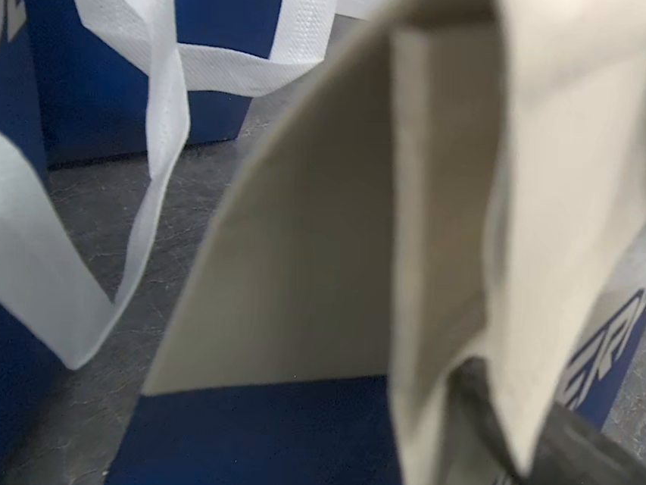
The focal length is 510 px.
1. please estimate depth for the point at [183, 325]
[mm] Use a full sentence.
From where the picture was taken, the point at [183, 325] is about 76 millimeters away.
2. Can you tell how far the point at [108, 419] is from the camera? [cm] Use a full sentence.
From the lens, the point at [108, 419] is about 27.5 centimeters away.
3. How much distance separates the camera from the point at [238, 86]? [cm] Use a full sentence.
Along the camera's viewing axis, the point at [238, 86] is 23.9 centimeters out.
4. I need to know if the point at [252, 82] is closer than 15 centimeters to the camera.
No.
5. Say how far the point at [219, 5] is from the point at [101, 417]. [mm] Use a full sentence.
The direct distance between the point at [219, 5] and the point at [101, 417] works out to 196 millimeters.
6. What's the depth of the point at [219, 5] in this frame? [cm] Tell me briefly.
The depth of the point at [219, 5] is 28.0 centimeters.
